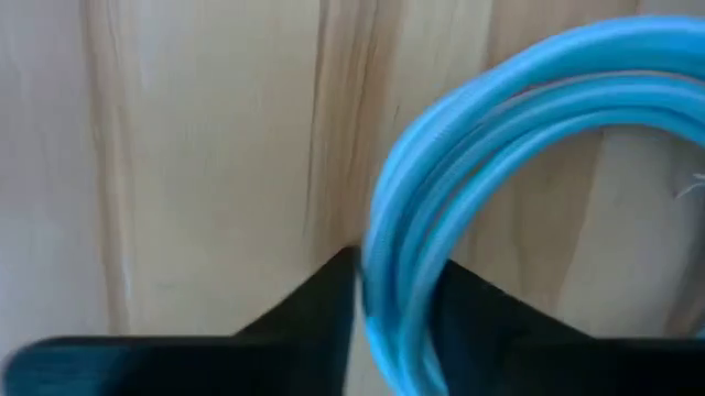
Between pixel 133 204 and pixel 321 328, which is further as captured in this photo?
pixel 133 204

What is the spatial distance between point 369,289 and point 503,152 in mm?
48

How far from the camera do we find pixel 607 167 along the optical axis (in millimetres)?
98

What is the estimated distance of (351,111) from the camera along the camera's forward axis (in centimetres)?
8.9

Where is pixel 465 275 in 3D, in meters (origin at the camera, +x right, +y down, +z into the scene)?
(0.026, 0.018, 0.084)

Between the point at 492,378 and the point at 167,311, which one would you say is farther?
the point at 167,311

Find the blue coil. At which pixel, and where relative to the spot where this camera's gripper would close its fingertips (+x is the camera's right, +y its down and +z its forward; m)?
(393,274), offset (0.000, 0.000, -0.017)

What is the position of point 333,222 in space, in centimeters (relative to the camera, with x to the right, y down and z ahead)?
(-0.6, 0.6, 9.8)

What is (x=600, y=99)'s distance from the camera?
0.274 feet

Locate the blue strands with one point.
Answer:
(474, 121)

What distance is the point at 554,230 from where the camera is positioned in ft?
0.338

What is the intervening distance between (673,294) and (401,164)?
10.6 cm

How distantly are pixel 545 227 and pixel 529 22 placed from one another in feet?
0.181

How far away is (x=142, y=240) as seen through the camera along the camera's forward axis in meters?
0.087

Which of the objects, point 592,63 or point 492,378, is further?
point 592,63

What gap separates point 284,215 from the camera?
96 millimetres

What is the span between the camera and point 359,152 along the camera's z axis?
9.2 cm

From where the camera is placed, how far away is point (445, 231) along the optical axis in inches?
3.42

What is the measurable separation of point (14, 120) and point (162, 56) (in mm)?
38
